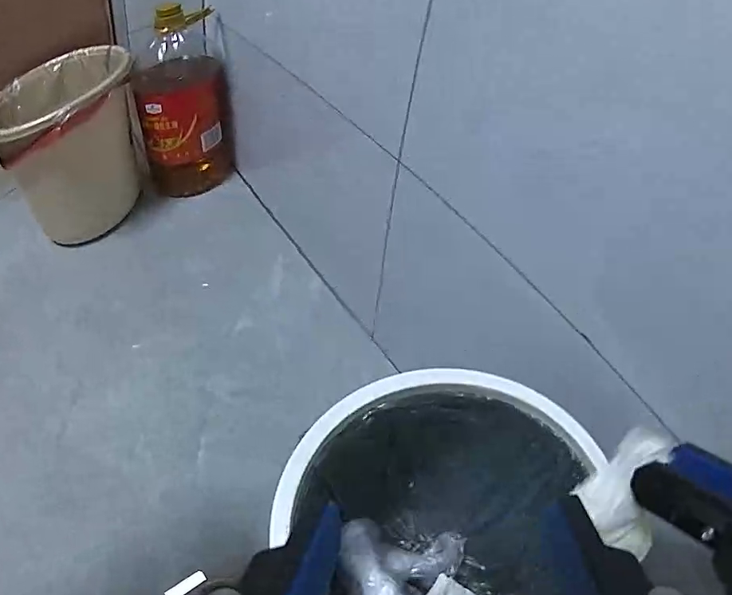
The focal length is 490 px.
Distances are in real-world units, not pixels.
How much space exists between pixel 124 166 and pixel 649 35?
801mm

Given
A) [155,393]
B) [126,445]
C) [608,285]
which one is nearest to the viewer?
[608,285]

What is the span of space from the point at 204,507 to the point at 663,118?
23.31 inches

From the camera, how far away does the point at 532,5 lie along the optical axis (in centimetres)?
26.0

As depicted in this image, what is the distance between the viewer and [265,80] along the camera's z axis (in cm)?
64.4

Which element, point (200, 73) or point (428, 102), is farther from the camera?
point (200, 73)

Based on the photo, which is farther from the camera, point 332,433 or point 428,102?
point 428,102

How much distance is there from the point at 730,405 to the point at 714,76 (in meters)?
0.205

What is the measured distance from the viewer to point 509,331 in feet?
1.401

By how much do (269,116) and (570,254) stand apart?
0.517 m

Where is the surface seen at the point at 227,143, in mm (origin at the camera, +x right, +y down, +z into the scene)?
(-263, -291, 866)

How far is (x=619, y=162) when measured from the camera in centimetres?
26.0

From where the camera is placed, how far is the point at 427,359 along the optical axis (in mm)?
583

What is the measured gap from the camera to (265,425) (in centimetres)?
60.8

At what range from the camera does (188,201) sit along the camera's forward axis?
86.6 cm

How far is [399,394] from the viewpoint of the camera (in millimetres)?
347

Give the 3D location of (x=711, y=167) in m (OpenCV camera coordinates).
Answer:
(0.177, -0.078, 0.207)

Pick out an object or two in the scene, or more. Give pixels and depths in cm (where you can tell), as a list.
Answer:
- grey floor (133, 399): 61.8 cm
- white trash bin (293, 479): 29.9 cm
- oil bottle (185, 112): 74.3 cm
- white tissue wad (619, 495): 14.9 cm
- crumpled clear plastic bag (384, 571)
